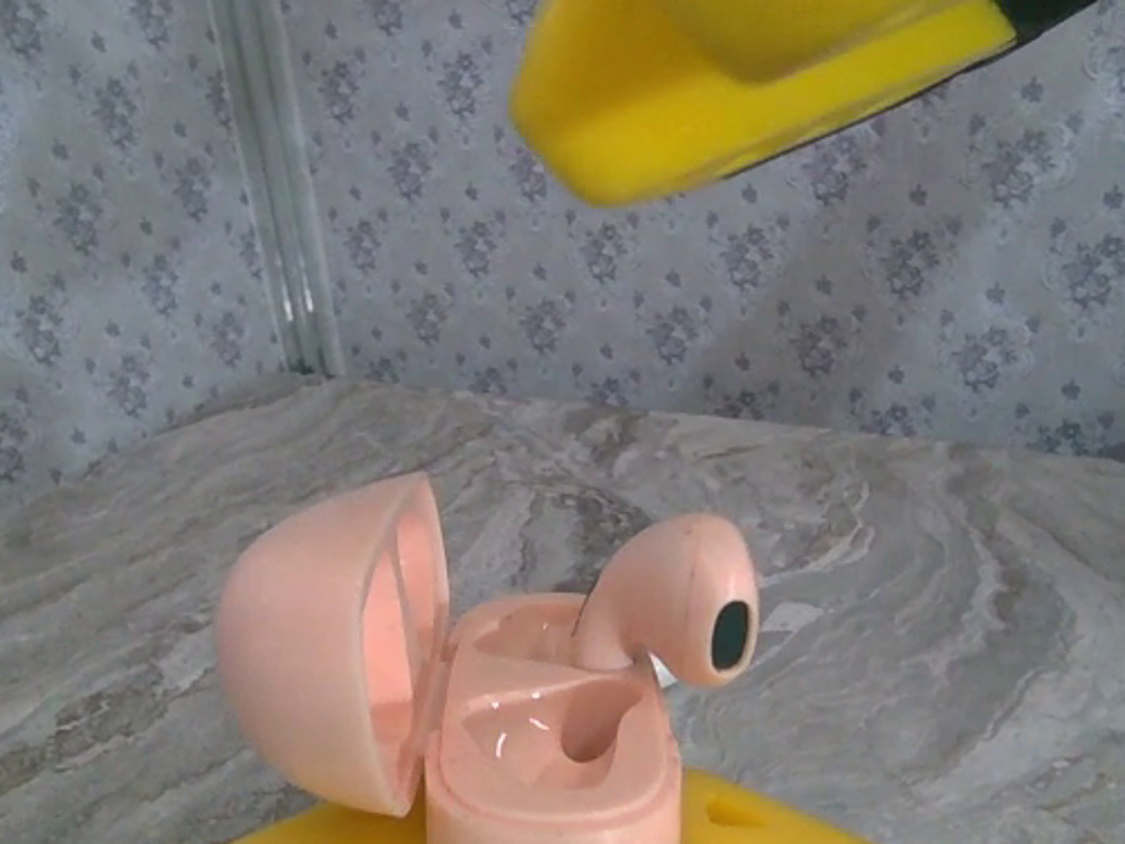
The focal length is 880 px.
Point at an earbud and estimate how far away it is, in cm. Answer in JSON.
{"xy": [677, 598], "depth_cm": 7.4}
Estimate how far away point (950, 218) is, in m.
0.598
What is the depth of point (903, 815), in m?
0.322
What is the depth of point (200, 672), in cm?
42.3
